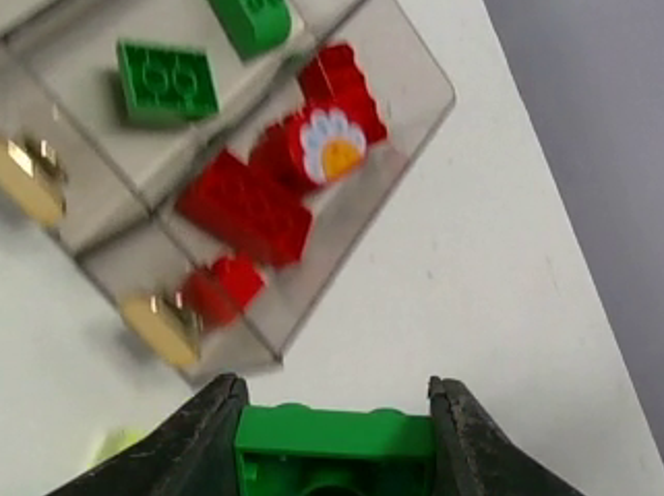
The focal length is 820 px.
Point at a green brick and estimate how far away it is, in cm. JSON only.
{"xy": [166, 79], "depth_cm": 37.2}
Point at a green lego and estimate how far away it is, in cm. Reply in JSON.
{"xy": [336, 482], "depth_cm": 13.0}
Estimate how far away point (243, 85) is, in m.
0.436
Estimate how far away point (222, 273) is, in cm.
36.3
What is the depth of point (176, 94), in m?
0.377
